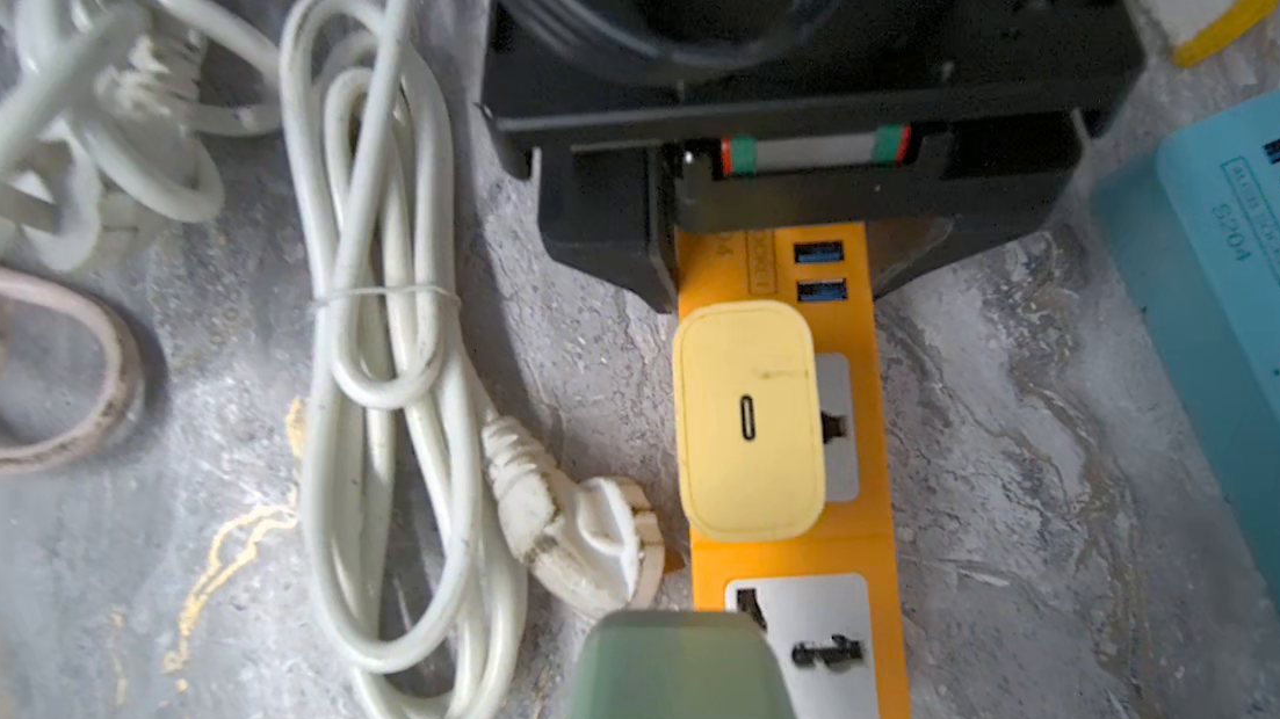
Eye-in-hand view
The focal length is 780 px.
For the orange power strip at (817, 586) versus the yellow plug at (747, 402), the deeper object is the orange power strip.
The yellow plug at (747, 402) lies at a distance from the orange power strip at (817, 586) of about 58 mm.
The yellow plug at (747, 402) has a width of 27 mm.
